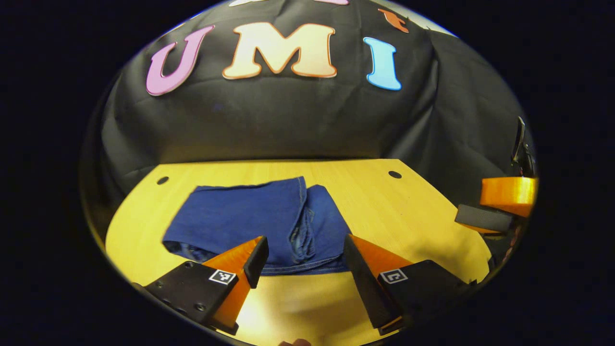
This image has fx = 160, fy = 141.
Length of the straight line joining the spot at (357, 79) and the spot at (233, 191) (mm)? 466 millimetres
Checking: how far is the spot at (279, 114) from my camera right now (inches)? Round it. 15 inches
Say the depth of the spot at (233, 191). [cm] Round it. 32 centimetres
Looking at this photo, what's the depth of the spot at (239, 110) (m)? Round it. 0.35 metres
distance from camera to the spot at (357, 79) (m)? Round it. 0.34 metres
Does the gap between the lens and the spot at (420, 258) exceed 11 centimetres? yes
